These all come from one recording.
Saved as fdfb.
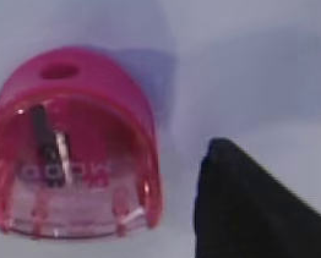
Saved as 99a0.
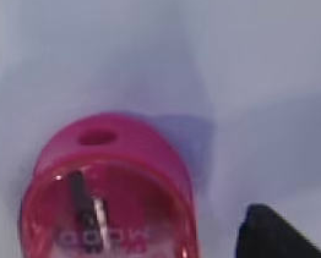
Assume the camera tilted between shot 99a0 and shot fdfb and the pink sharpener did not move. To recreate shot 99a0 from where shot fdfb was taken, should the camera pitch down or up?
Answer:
up
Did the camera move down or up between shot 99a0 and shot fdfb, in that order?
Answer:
down
